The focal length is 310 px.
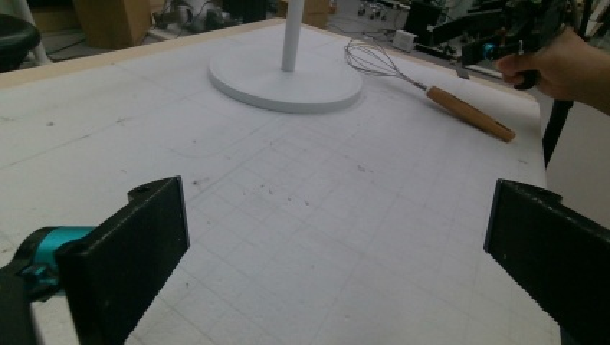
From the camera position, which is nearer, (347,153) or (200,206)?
(200,206)

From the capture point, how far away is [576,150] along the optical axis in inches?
72.28

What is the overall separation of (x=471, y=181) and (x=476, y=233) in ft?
0.242

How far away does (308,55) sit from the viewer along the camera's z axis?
495mm

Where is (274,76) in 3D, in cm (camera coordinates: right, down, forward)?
(-4.1, -12.5, 40.6)

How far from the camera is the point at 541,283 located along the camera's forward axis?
0.240 feet

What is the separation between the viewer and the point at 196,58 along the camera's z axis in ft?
1.469

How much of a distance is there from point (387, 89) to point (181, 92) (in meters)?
0.283

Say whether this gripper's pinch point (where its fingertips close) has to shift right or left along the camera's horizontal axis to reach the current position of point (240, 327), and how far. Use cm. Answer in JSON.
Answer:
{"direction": "left", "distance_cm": 4.3}

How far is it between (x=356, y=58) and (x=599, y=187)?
67.78 inches

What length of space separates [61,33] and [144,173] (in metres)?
2.511

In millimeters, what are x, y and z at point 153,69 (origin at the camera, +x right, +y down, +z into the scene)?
(-193, -131, 395)

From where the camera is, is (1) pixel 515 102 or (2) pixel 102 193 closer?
(2) pixel 102 193

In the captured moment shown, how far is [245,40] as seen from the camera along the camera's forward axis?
0.537m

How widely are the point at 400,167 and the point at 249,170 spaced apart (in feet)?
0.477

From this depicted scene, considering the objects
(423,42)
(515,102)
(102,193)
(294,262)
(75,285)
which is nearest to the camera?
(75,285)

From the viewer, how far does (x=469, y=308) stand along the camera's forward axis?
0.193 meters

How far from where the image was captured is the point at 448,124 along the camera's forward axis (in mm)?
398

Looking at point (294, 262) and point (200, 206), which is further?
point (200, 206)

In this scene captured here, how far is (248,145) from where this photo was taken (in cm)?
29.5

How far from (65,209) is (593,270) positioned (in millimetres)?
260

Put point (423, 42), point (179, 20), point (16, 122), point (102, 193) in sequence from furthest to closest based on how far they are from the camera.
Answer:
1. point (423, 42)
2. point (179, 20)
3. point (16, 122)
4. point (102, 193)

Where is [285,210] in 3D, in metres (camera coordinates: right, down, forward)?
(-0.015, 0.029, 0.236)

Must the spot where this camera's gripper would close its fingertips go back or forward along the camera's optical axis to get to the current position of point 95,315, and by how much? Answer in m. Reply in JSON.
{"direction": "back", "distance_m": 0.058}

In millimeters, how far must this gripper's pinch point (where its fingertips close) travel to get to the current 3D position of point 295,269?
100

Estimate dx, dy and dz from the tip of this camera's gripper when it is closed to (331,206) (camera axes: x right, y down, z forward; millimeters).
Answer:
(11, 19, 134)

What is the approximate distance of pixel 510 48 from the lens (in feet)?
1.107
